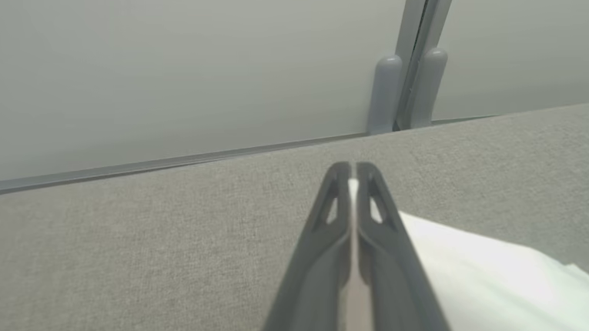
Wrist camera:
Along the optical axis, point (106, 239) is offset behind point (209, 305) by 2.7 centimeters.
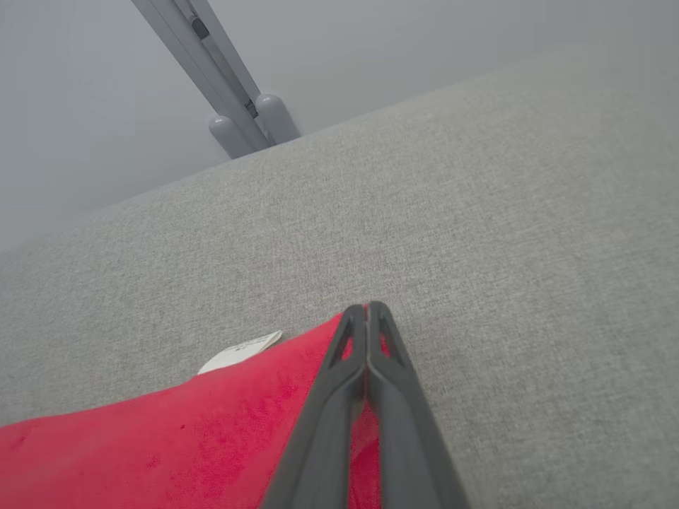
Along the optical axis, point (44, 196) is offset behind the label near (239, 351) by 46.8 centimeters.
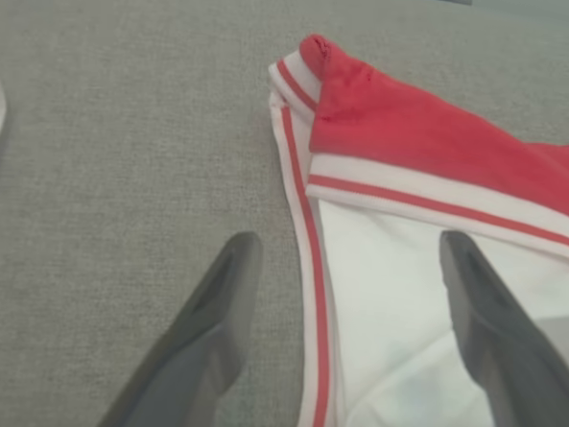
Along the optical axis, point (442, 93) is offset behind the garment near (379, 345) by 10.1 centimeters.
